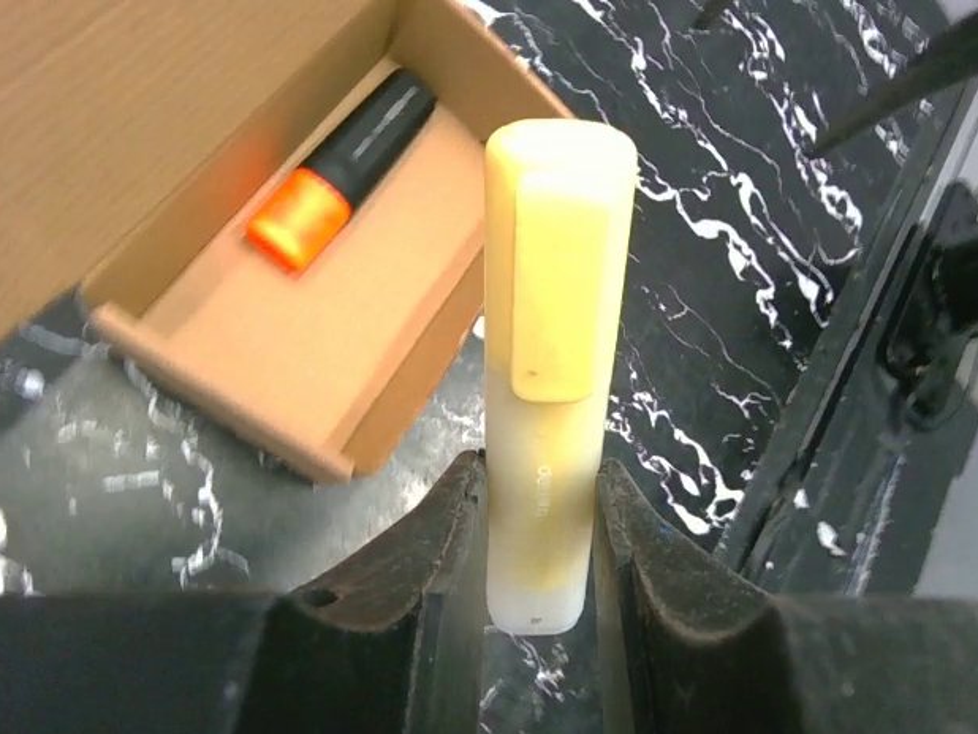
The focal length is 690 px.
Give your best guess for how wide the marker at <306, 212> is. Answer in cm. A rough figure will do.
3 cm
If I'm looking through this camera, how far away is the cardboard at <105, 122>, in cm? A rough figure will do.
I'd estimate 18 cm.
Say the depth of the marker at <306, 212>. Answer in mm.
Its depth is about 265 mm.
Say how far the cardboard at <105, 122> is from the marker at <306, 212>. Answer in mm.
Approximately 88 mm.
